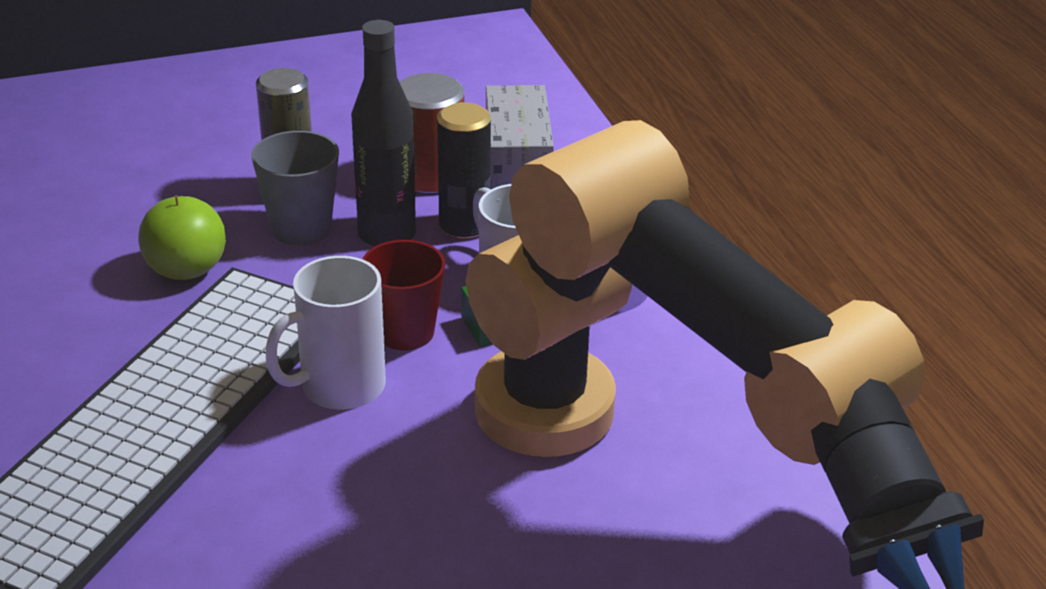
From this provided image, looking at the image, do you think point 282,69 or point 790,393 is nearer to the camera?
point 790,393

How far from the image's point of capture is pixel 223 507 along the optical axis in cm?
125.4

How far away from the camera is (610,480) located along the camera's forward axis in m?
1.287

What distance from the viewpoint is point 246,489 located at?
1270 millimetres

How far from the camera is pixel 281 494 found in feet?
4.156

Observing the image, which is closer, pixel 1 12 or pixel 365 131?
pixel 365 131

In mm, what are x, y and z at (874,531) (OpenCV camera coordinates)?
(246, 166, 1075)

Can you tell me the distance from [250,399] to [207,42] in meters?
0.690

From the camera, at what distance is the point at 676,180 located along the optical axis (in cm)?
115.6

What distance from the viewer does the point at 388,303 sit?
1381mm

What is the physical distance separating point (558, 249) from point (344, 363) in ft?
0.877

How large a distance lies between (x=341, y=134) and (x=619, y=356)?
491 mm

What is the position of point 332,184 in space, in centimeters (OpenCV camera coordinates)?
(-19.0, -10.9, 153.3)

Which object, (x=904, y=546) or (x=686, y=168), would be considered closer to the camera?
(x=904, y=546)

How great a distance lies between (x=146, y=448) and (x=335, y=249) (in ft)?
1.120

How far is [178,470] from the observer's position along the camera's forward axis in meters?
1.267

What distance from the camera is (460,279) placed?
4.964 ft

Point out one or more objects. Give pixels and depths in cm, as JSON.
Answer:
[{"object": "mug", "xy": [335, 333], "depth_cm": 130.3}]
